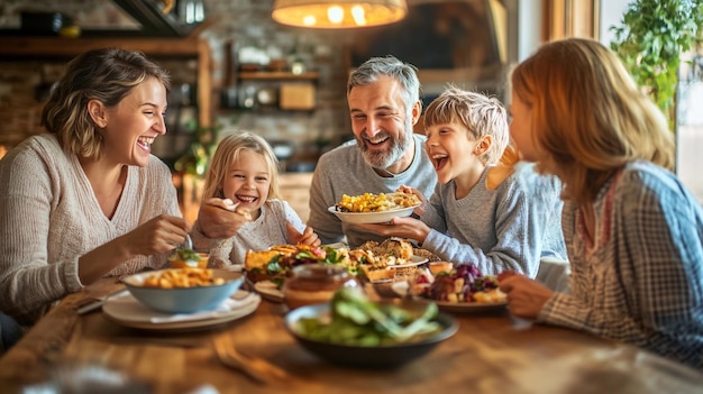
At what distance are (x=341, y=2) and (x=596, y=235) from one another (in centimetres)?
139

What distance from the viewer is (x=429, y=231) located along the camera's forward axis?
7.61 ft

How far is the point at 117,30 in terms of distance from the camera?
24.0 feet

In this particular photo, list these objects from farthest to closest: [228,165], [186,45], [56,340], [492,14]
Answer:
[186,45] → [492,14] → [228,165] → [56,340]

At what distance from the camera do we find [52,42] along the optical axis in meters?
7.29

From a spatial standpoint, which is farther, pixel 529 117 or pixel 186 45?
pixel 186 45

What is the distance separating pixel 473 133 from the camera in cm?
255

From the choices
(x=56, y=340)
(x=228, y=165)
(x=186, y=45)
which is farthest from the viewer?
(x=186, y=45)

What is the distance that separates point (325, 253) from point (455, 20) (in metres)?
5.10

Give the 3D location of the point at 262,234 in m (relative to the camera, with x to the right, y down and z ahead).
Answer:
(-0.37, 0.15, 2.89)

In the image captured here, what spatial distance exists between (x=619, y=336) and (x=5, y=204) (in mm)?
1734

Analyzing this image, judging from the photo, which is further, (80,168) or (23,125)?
(23,125)

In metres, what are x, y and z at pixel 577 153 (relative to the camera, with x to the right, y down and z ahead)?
(0.48, -0.09, 1.50)

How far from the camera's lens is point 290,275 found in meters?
1.65

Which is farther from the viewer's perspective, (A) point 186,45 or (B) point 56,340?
(A) point 186,45

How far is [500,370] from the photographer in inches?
46.7

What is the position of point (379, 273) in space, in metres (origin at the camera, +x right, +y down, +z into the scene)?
(0.08, 0.21, 1.95)

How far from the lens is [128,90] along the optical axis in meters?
2.44

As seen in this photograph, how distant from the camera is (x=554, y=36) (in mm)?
5316

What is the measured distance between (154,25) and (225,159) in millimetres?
3726

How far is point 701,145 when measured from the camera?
11.3 ft

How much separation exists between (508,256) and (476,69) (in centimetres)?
458

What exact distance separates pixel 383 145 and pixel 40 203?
1.38 meters
